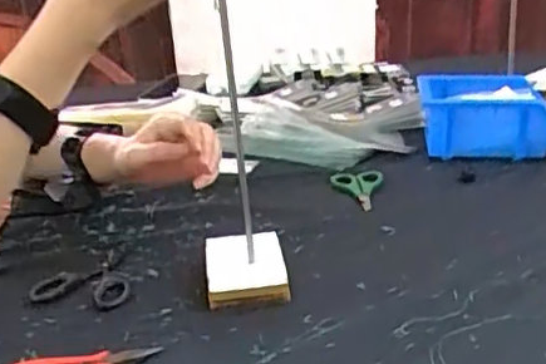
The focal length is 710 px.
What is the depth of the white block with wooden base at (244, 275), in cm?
65.1
